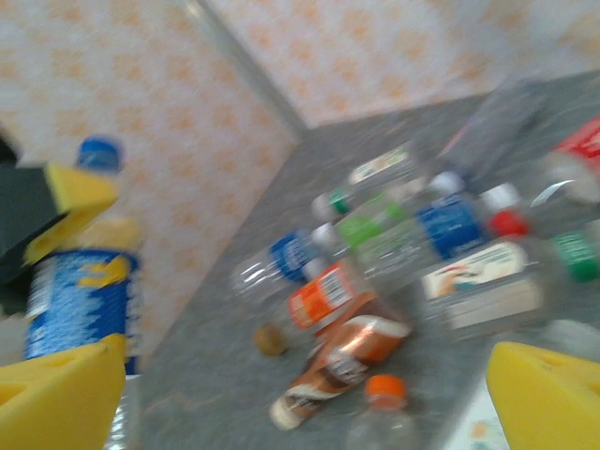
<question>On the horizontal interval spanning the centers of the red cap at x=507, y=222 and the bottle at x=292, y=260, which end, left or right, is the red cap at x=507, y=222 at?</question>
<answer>right</answer>
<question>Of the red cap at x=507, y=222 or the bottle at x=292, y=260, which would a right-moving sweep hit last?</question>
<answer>the red cap</answer>
